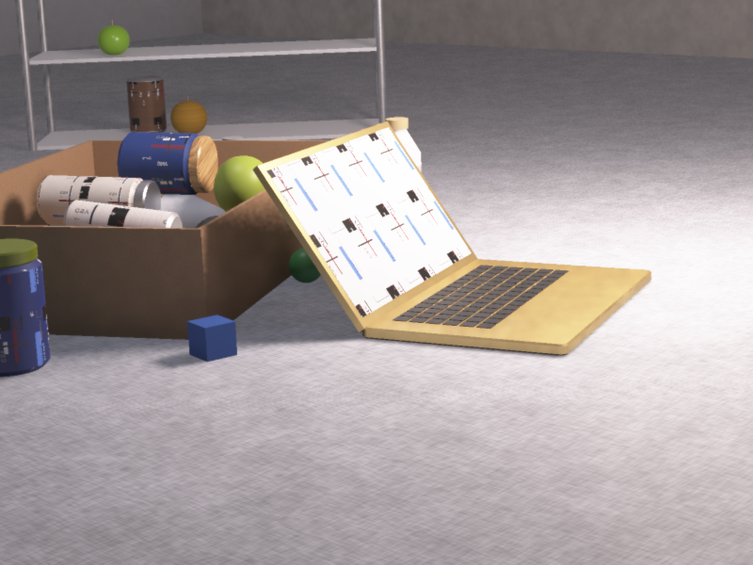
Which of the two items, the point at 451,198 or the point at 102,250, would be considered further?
the point at 451,198

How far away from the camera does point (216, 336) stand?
1.568 meters

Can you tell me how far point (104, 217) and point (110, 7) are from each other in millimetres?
3689

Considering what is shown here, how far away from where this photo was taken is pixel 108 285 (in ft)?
5.441

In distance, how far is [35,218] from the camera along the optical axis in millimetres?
2107

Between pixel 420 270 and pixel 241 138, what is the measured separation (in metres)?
0.551

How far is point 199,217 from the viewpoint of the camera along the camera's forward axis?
79.39 inches

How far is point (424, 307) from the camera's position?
1.694 metres

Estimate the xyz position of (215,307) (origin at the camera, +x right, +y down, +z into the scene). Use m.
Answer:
(-0.173, 0.027, 1.663)

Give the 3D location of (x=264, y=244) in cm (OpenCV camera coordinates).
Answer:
(-13.0, -4.5, 181.8)

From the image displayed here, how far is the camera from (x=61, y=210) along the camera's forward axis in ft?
6.539

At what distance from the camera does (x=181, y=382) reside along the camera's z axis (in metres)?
1.501

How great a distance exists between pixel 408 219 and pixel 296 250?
176mm

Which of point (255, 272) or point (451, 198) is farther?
point (451, 198)

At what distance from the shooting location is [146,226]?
1821mm

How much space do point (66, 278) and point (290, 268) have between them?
0.993 feet

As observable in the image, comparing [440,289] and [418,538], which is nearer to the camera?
[418,538]

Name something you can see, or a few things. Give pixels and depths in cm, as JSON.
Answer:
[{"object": "jar", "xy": [94, 191], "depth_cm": 198.0}]
